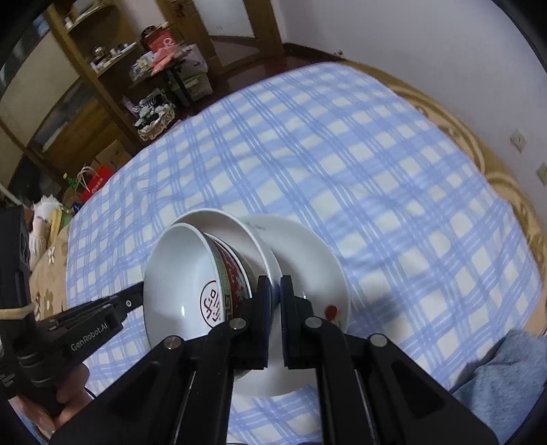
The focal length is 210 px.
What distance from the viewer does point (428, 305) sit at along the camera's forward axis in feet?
0.56

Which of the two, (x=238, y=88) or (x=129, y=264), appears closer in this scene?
(x=129, y=264)

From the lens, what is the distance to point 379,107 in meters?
0.30

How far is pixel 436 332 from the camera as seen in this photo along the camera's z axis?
0.511ft

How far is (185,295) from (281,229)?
114 mm

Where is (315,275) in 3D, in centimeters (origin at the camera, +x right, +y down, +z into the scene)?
(4.1, 4.7, 19.9)

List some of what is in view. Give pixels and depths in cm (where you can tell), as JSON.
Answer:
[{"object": "deep white dish", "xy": [239, 232], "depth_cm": 15.6}, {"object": "blue-grey sleeve", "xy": [506, 376]}, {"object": "flat white plate", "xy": [307, 260], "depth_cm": 20.4}]

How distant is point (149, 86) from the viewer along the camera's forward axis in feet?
3.50

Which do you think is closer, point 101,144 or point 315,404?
point 315,404

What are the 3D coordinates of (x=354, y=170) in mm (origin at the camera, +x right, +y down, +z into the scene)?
(109, -75, 260)

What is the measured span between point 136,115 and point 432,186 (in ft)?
5.06

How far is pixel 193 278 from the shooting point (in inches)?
6.63

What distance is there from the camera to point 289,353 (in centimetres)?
6.8

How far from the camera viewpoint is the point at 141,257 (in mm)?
290

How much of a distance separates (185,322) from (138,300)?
0.05 m

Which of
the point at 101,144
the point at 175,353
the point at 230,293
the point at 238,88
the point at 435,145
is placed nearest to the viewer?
the point at 175,353

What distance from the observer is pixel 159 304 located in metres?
0.16

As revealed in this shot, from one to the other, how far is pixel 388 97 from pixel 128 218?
1.841ft
